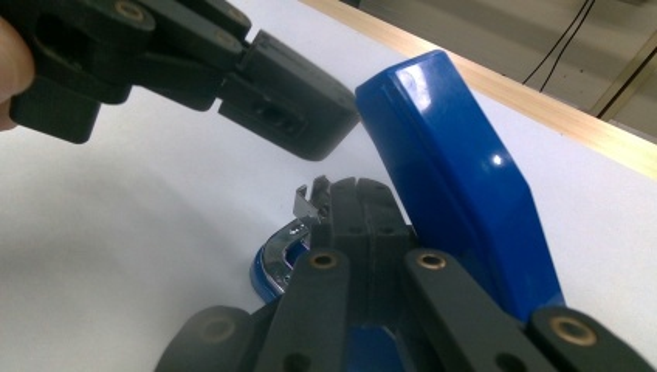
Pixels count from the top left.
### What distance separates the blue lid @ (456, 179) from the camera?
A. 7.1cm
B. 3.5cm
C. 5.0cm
A. 7.1cm

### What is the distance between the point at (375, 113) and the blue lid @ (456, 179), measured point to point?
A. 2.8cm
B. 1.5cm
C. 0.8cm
A. 2.8cm

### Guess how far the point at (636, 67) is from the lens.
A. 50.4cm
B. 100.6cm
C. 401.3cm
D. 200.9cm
B. 100.6cm

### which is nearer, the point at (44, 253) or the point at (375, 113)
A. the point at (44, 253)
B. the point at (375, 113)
B. the point at (375, 113)

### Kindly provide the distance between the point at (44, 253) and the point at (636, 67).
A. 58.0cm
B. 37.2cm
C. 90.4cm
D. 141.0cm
D. 141.0cm

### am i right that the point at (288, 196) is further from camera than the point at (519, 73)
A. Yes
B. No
B. No

